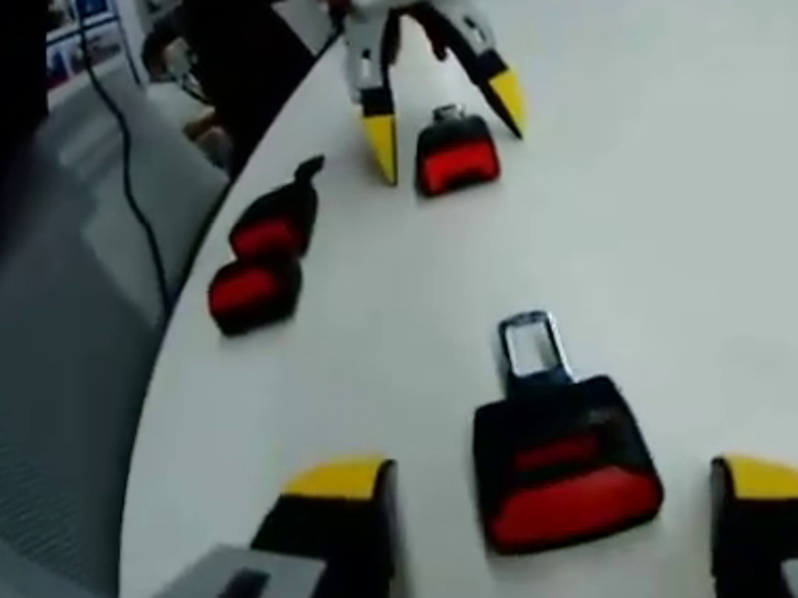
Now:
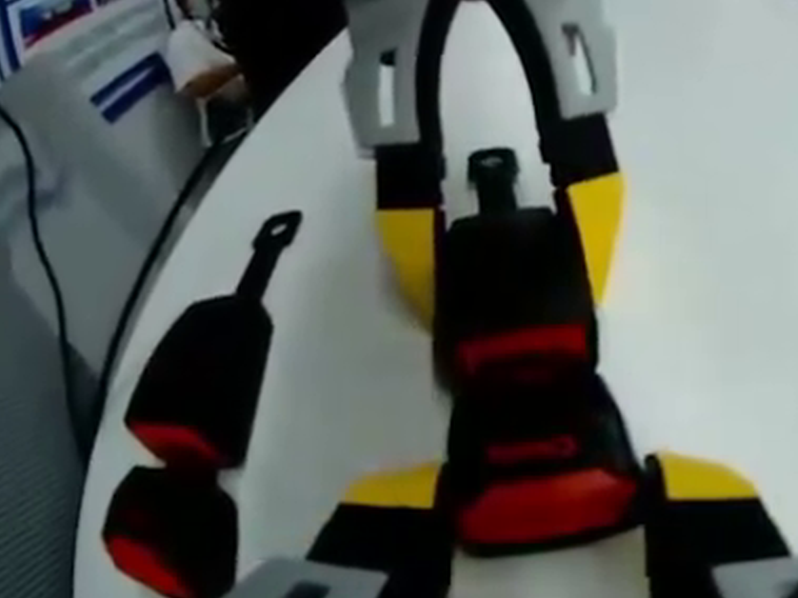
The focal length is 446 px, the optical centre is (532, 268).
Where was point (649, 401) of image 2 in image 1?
[531, 179]
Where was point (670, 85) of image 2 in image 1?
[561, 57]
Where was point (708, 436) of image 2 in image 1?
[563, 185]
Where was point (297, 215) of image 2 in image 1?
[321, 157]
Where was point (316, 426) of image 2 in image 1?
[352, 226]
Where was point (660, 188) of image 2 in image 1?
[544, 106]
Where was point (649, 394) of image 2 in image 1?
[531, 176]
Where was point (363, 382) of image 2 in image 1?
[377, 204]
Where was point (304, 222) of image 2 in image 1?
[325, 161]
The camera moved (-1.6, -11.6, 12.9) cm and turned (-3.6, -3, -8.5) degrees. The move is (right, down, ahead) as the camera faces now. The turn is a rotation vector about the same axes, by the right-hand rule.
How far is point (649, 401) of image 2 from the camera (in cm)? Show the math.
Same point in image 1: (531, 179)
Lens distortion: small
Corrected for the turn = (531, 179) rotated by (3.6, 3, 8.5) degrees = (570, 152)
Disparity in y = 152 − 401 = -249 px
Pixels from centre = 152 − 268 = -116 px
Depth = (focal length × move down − pixels from centre × move ahead) / disparity = (446 × (-11.6) − (-116) × 12.9) / (-249) = (-5173.6 − (-1496.4)) / (-249) = -3677.2 / (-249) = 14.8 cm
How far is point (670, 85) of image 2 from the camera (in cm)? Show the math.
Same point in image 1: (561, 57)
Lens distortion: too large to triangulate
Depth ≈ 33.3 cm
